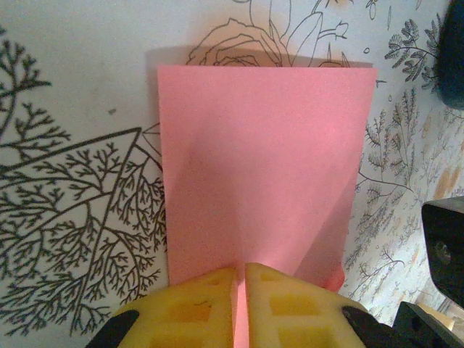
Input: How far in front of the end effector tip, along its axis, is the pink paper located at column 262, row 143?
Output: 0.8cm
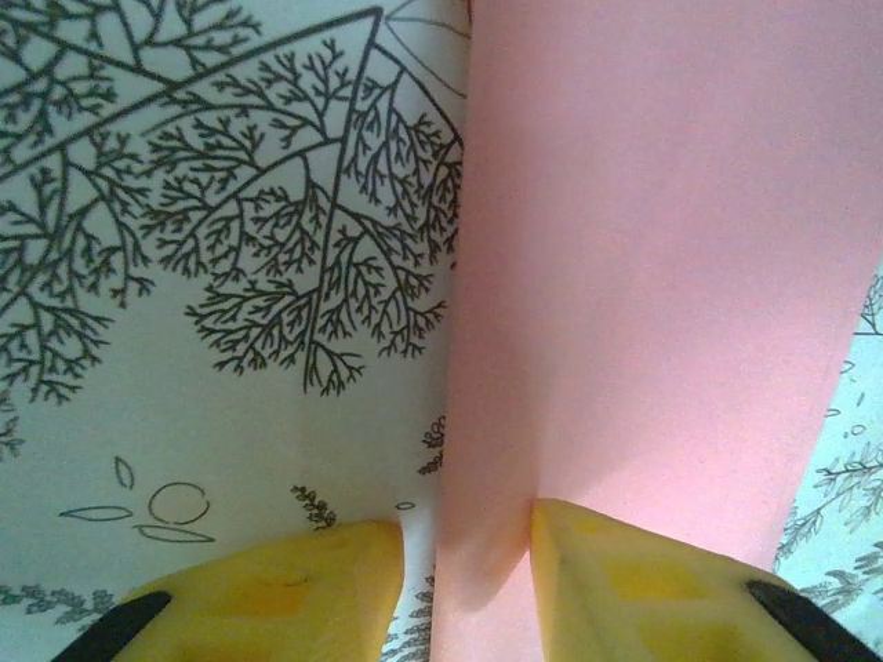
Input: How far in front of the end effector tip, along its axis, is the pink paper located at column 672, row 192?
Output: 1.6cm
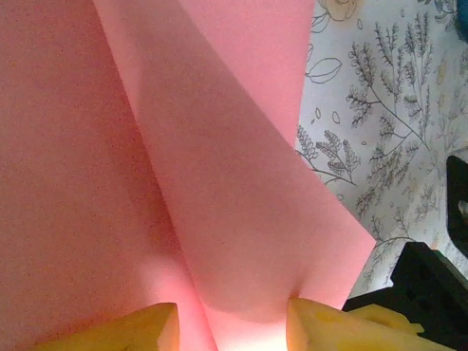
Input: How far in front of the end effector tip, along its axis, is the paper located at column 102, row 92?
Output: 1.1cm
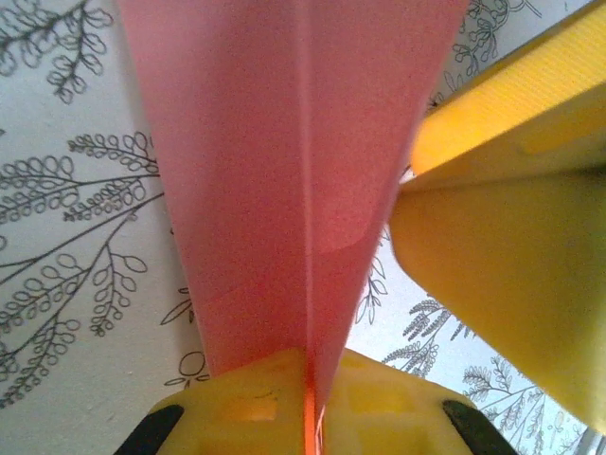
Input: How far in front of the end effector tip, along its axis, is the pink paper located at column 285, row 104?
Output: 1.9cm
